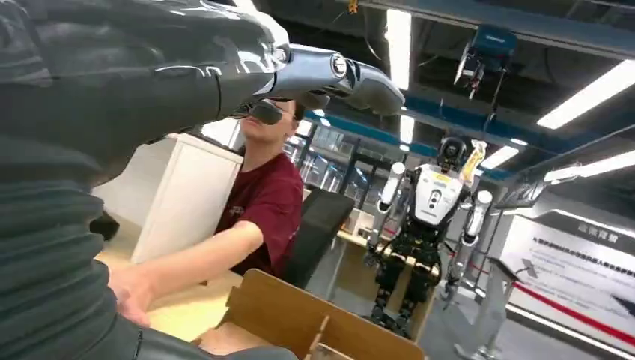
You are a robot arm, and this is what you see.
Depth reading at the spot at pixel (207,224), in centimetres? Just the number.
65.4
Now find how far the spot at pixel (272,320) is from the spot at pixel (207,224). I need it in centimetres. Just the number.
39.6
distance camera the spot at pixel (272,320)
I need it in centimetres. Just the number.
30.8
